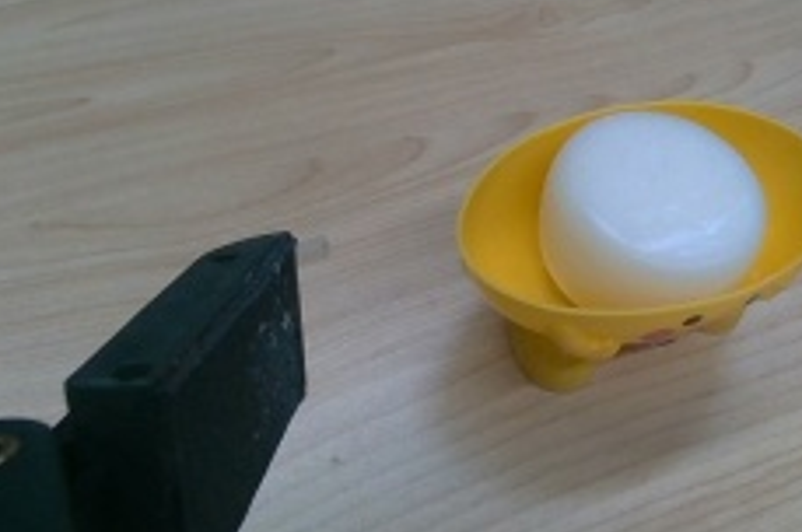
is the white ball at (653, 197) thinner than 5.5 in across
Yes.

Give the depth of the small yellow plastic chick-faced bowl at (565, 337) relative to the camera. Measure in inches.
Approx. 8 in.

